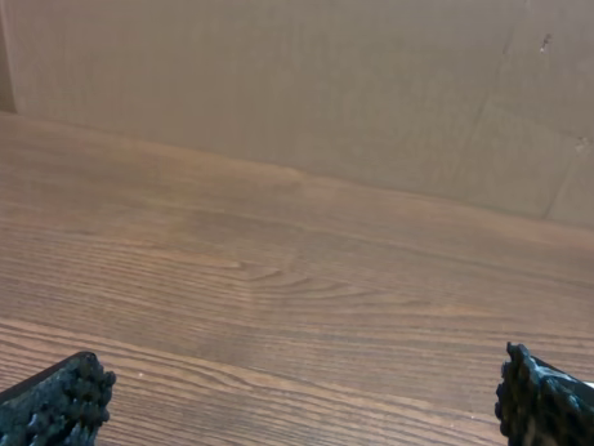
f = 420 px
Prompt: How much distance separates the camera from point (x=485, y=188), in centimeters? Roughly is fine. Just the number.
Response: 60

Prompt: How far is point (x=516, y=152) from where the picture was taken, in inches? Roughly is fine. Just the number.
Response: 23

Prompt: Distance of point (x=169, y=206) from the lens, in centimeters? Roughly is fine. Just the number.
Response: 48

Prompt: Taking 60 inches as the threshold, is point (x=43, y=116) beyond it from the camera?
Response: nope

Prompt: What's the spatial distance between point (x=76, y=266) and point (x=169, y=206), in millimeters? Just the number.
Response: 133

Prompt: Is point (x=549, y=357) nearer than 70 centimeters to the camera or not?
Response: yep

